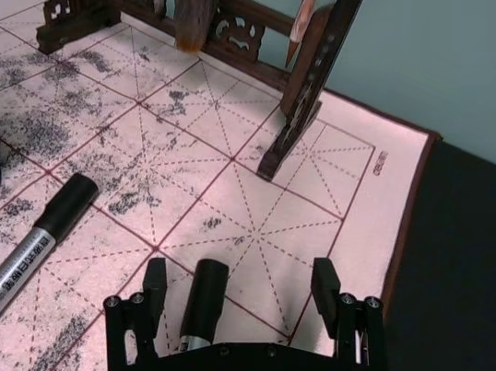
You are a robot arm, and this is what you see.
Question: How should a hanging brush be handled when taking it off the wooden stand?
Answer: Hold the handle gently and avoid the bristles.

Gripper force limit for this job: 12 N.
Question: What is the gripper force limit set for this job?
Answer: 12 N

Question: real length of the marker cap seen at column 204, row 291? Answer in a sentence.
Answer: Along its longest axis, the marker cap seen at column 204, row 291 measures 4.3 cm.

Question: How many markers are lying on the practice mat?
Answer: There are two markers on the mat.

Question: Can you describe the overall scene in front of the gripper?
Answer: A pale mat printed with red grid lines and dashed guide lines lies on a surface, with dark smudges over much of its left side. Black-capped markers rest on it, and a carved dark wooden stand with brushes hanging from it is at the top. The black gripper fingers are visible at the bottom edge.

Question: What's the grasp width for the marker cap seen at column 204, row 291? Answer in a sentence.
Answer: The real width of the marker cap seen at column 204, row 291 is roughly 1.9 cm.

